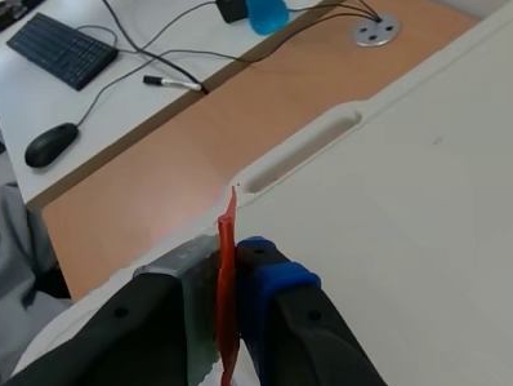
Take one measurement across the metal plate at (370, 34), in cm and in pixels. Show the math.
Actual size: about 7.5 cm
Edge pixels: (353, 38), (400, 24)
Apparent size = sqrt((400 - 353)^2 + (38 - 24)^2) = 49 px
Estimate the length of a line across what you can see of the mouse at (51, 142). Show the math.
Actual size: about 10.4 cm
Edge pixels: (27, 164), (72, 124)
Apparent size = sqrt((72 - 27)^2 + (164 - 124)^2) = 60 px
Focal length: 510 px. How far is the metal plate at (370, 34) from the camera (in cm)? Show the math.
Depth = focal length * actual size / apparent size = 510 * 7.5 / 49 = 78.1 cm
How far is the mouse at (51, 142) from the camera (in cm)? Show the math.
Depth = focal length * actual size / apparent size = 510 * 10.4 / 60 = 88.4 cm
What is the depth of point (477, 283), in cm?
27.7
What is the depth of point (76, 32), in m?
1.089
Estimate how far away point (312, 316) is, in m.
0.094
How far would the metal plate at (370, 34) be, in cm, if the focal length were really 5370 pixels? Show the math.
Depth = focal length * actual size / apparent size = 5370 * 7.5 / 49 = 821.9 cm
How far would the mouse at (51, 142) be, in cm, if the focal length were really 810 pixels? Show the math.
Depth = focal length * actual size / apparent size = 810 * 10.4 / 60 = 140.4 cm
